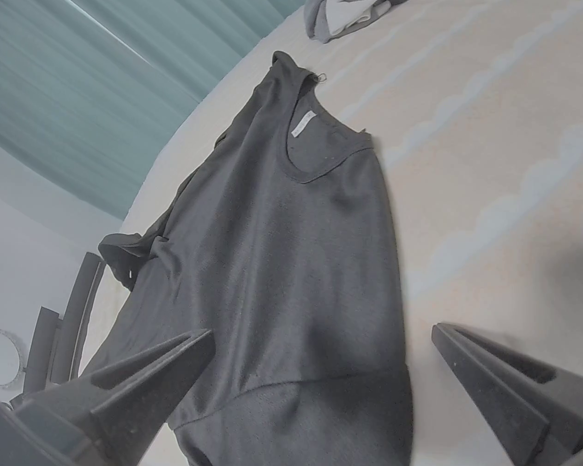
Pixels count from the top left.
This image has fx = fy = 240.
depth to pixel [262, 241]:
18.1 centimeters
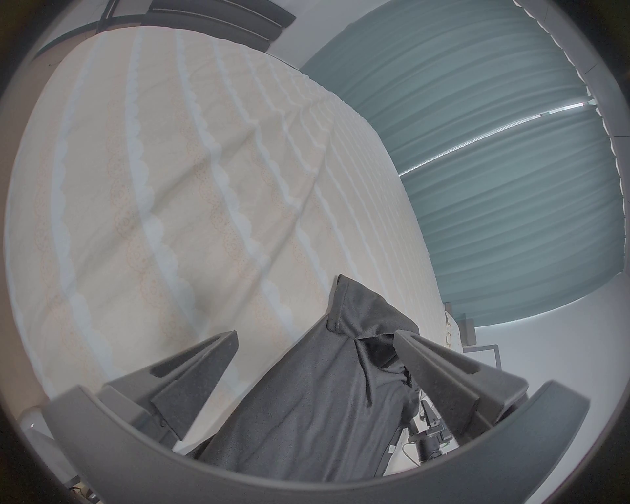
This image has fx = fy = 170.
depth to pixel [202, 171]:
13.6 centimeters
